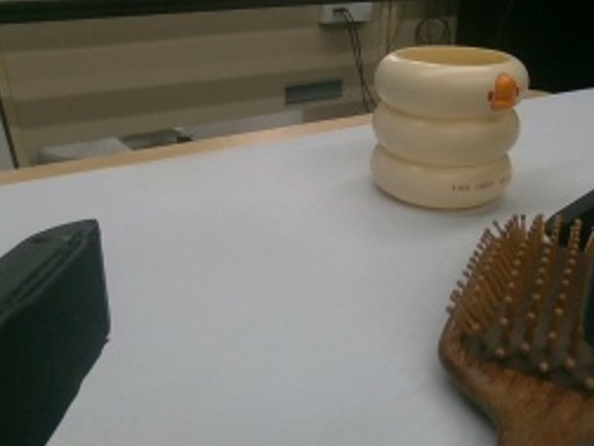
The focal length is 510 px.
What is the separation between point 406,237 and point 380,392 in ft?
0.44

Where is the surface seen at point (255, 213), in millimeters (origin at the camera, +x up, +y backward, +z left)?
(7, -362, 29)

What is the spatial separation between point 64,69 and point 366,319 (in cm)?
131.6

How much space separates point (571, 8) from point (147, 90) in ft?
3.54

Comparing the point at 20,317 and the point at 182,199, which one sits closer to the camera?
the point at 20,317

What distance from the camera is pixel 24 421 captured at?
0.07 meters

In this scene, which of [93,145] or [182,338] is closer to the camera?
[182,338]

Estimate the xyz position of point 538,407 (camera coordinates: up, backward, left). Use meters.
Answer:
(-0.065, -0.183, -0.085)

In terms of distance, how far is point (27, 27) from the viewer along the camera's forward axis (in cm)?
123.1

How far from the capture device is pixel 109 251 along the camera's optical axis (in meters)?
0.32

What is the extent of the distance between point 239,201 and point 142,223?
7.1cm

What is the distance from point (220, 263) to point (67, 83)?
4.060ft

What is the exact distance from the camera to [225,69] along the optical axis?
1507 mm

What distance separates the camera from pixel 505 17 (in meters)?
1.32

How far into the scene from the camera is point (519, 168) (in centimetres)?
43.2

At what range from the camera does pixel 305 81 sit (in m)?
1.64

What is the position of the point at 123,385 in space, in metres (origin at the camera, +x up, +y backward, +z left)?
(-0.069, -0.217, 0.073)

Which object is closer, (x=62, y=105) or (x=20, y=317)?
(x=20, y=317)

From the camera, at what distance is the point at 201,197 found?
0.39 m

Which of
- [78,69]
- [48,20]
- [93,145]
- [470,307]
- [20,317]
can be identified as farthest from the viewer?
[93,145]

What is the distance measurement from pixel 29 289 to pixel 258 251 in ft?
0.81

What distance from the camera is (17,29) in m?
1.22

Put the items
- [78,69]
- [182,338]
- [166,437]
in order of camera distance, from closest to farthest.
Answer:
[166,437], [182,338], [78,69]
